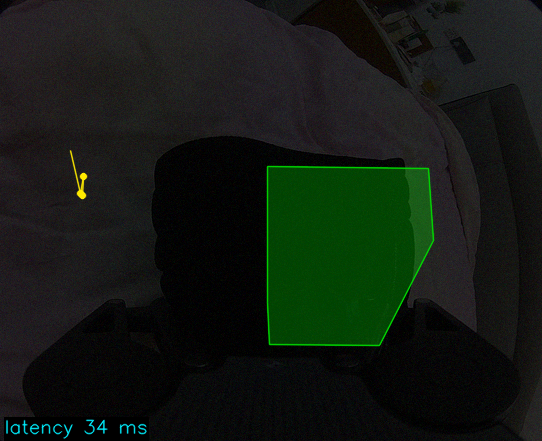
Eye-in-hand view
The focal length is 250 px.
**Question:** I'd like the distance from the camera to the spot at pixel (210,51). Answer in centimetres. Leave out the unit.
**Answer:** 15.1

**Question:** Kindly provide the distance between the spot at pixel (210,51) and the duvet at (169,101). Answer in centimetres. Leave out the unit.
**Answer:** 5.9

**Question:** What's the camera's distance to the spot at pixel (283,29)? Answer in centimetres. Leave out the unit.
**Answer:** 21.5

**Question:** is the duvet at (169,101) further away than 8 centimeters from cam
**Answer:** yes

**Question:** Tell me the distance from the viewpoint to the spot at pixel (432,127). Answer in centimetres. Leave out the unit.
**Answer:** 48.8

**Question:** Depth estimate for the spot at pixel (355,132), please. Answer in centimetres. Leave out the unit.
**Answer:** 24.6

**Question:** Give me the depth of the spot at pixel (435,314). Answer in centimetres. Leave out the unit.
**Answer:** 7.7

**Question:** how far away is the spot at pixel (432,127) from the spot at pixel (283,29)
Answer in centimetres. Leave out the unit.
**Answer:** 47.1

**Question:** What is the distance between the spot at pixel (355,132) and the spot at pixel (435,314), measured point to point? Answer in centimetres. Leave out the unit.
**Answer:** 21.7

